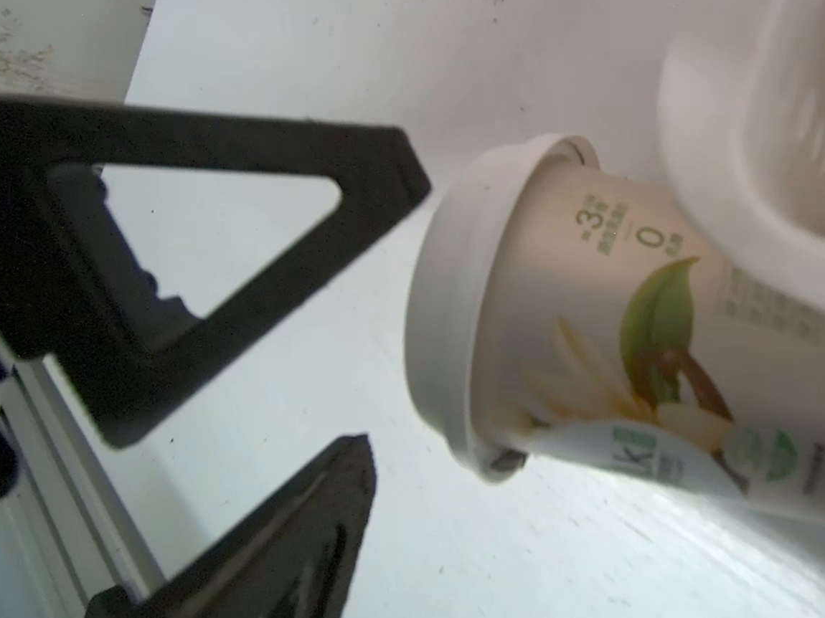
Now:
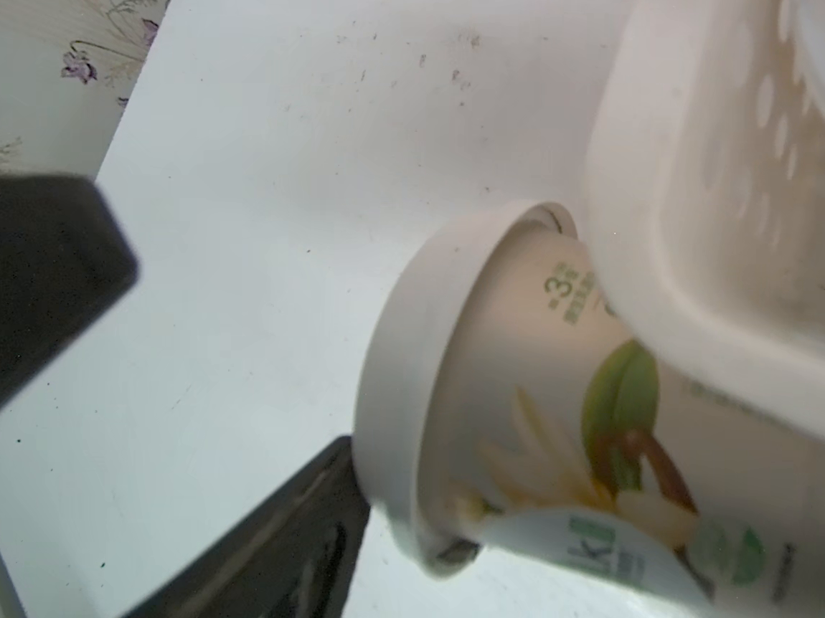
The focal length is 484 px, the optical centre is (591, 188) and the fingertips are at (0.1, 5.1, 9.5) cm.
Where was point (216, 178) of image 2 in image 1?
[248, 92]
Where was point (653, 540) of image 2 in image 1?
[692, 445]
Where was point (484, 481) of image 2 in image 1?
[530, 400]
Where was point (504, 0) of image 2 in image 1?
out of view
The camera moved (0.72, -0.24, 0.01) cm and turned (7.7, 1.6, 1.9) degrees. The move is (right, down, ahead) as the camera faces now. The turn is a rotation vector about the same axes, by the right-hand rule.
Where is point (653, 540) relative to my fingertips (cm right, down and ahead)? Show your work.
In image 1: (692, 445)
Lens distortion: small
With the camera's turn undone = (692, 445) rotated by (-7.7, -1.6, -1.9) degrees = (696, 530)
Disparity in x = 696 - 653 = 43 px
Pixels from centre = 696 - 591 = 105 px
Depth = (focal length · move right - pixels from centre · move ahead) / disparity = (484 · 0.72 - 105 · 0.01) / 43 = (348.48 - 1.05) / 43 = 347.43 / 43 = 8.1 cm
Right of the camera ≈ 1.0 cm
Down from the camera ≈ 5.5 cm
Offset = (right, down, depth) - fingertips = (1.0, 5.5, 8.1) - (0.1, 5.1, 9.5) = (0.9, 0.4, -1.4) cm
Between the fingers? yes
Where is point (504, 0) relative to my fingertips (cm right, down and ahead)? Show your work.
In image 1: out of view, so can't triangulate
Depth ≈ 18.9 cm
Right of the camera ≈ -3.4 cm
Down from the camera ≈ -6.9 cm
Offset = (right, down, depth) - fingertips = (-3.4, -6.9, 18.9) - (0.1, 5.1, 9.5) = (-3.5, -12.0, 9.4) cm
Between the fingers? no
